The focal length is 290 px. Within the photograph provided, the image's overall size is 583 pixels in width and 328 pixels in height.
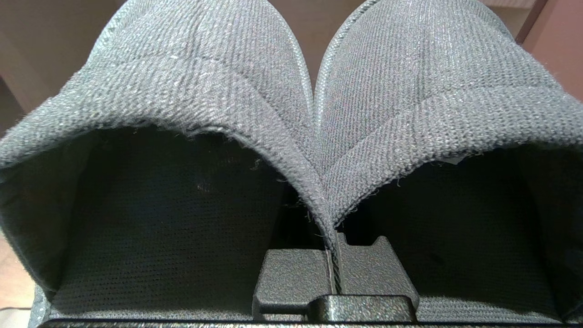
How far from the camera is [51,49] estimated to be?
83.0 centimetres

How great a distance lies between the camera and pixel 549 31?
552mm

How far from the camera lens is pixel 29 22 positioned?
76.1 cm

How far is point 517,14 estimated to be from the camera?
24.26 inches

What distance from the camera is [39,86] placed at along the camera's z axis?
80.2 centimetres

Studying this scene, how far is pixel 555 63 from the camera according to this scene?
529mm

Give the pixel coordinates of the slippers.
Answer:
[314,114]

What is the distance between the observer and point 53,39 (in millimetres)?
834

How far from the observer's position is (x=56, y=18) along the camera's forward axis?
32.90 inches
